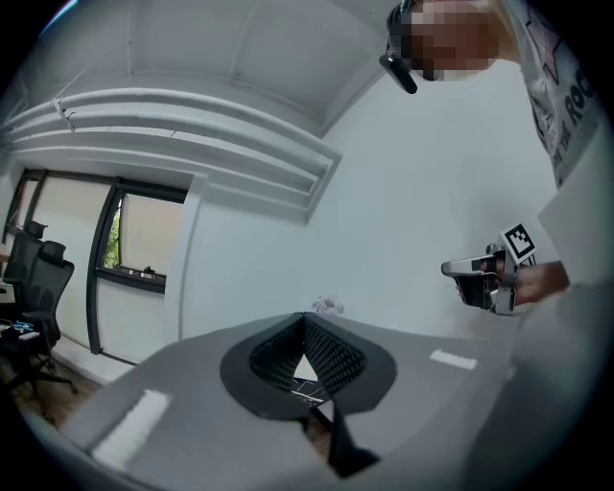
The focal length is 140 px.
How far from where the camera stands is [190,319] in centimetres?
75.1

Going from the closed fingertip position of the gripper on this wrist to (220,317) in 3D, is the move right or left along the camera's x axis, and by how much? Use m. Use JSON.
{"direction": "left", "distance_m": 0.594}

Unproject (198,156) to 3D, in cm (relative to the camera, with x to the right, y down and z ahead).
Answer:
(-89.3, -72.6, 94.2)

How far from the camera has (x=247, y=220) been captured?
3.582 ft

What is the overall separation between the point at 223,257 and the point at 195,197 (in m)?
0.49

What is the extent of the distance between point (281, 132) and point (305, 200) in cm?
69.7

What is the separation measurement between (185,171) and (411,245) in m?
1.51

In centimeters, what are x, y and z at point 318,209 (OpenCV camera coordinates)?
(12.2, -29.4, 123.4)

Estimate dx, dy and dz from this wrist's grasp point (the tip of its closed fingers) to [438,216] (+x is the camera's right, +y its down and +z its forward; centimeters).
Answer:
(51.4, -15.9, 33.0)

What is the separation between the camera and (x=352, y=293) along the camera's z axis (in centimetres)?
76.6

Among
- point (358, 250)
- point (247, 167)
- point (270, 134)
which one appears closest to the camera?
point (358, 250)

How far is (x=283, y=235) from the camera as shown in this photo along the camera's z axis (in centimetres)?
122.6

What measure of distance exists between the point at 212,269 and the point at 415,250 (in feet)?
3.86

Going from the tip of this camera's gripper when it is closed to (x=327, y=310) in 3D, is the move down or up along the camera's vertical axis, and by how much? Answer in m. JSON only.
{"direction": "down", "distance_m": 0.244}

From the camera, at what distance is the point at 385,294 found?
0.60 m

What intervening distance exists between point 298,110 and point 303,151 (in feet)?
2.98

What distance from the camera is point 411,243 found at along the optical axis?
534 millimetres

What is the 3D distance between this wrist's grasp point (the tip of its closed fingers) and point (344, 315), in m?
0.80

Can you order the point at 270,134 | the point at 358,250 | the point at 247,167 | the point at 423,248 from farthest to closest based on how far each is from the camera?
the point at 247,167 > the point at 270,134 > the point at 358,250 > the point at 423,248

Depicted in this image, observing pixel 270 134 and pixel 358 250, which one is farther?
pixel 270 134

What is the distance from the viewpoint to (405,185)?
1.920 feet

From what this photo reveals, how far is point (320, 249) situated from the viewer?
1110 mm

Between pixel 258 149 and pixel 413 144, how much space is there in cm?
100.1

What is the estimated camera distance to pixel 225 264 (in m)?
0.95

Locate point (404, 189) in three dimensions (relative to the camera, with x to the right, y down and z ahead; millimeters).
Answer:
(474, -257, 588)

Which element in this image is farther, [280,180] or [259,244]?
[280,180]
